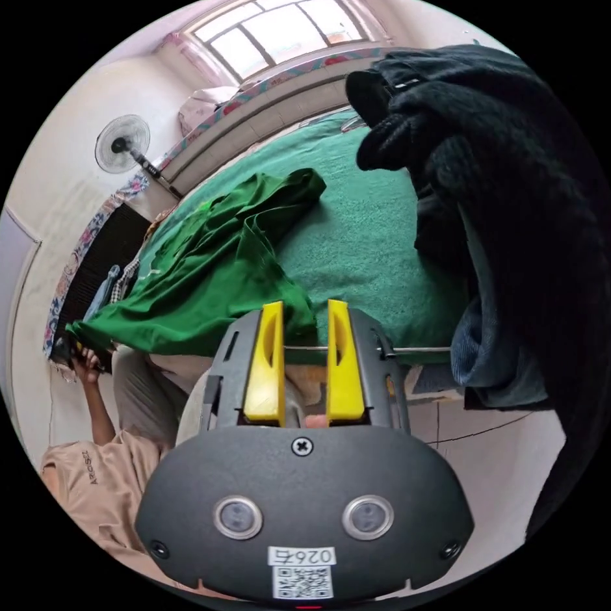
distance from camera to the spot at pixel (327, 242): 26.6 cm.
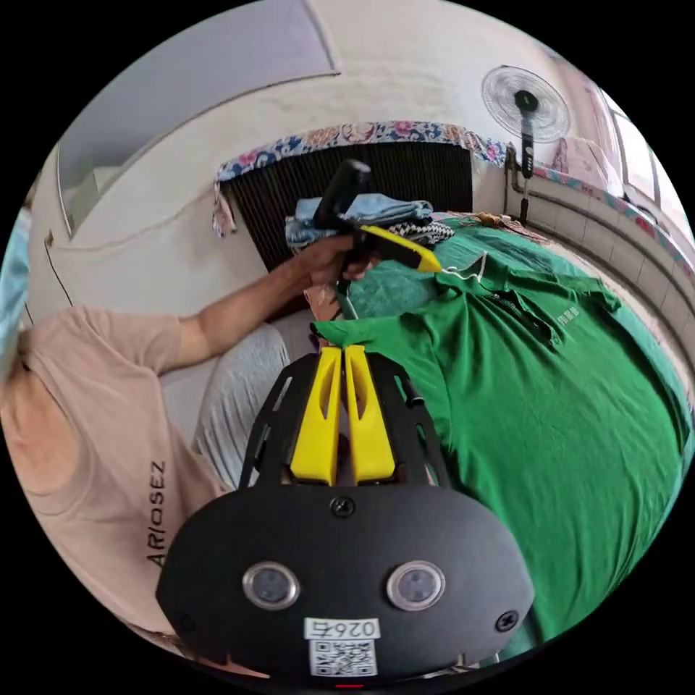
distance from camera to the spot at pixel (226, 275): 111.3 cm.
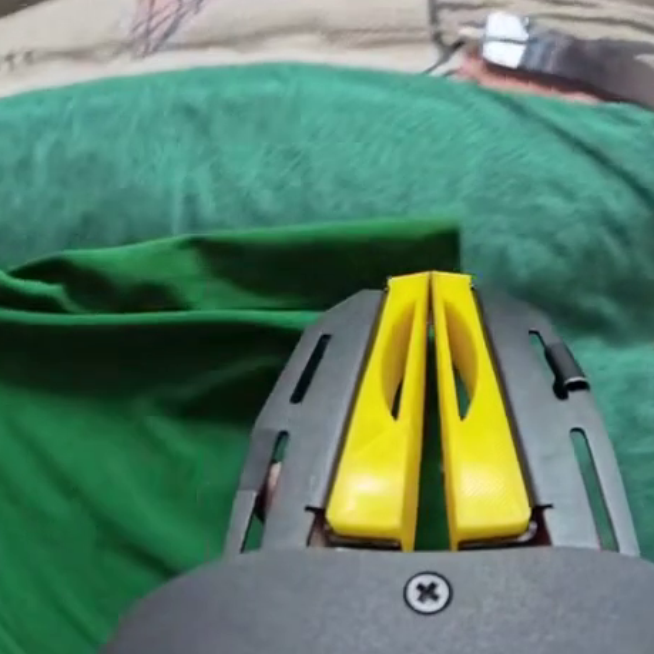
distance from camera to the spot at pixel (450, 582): 4.6 cm.
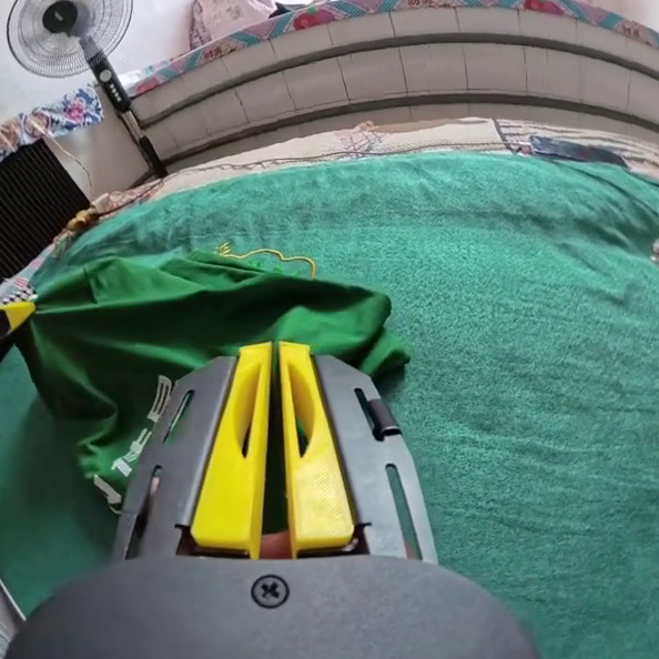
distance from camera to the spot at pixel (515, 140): 51.0 cm.
